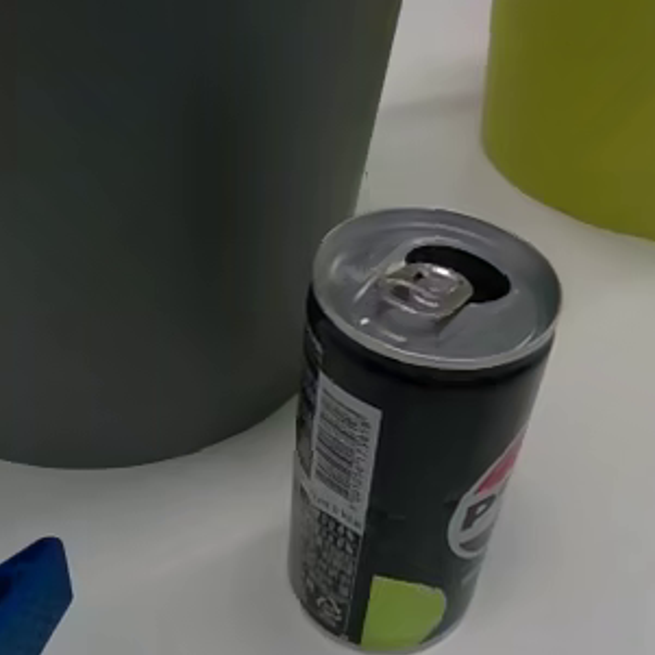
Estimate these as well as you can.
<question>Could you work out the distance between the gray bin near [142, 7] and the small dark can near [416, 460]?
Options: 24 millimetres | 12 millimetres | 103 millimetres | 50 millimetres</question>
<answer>103 millimetres</answer>
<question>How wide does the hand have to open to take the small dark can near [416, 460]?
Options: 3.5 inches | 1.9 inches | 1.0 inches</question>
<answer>1.9 inches</answer>
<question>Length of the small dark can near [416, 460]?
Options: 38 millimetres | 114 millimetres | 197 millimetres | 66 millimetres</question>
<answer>114 millimetres</answer>
